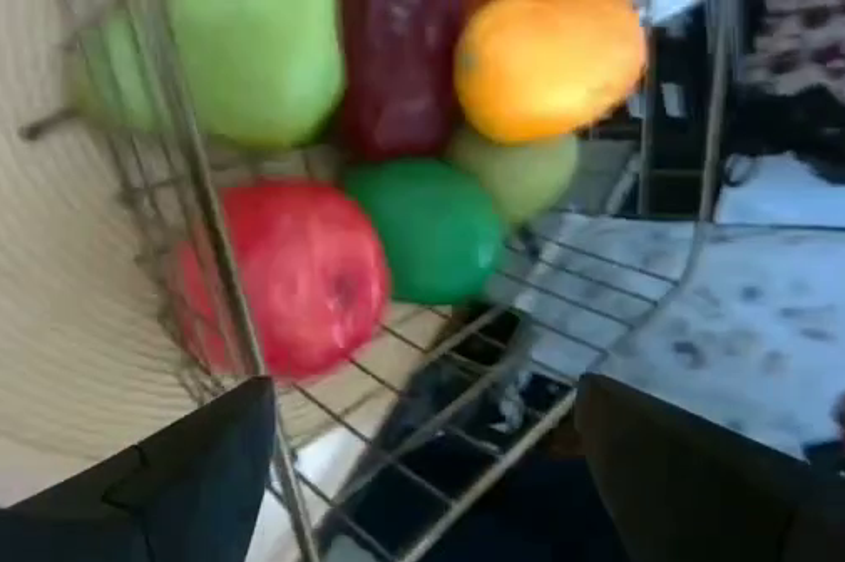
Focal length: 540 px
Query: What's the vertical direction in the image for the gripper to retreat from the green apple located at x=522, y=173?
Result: down
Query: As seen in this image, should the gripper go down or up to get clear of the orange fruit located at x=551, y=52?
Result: down
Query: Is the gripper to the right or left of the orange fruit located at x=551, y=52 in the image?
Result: left
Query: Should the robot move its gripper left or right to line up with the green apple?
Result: right
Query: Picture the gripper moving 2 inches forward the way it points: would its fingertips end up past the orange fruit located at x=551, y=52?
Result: nope
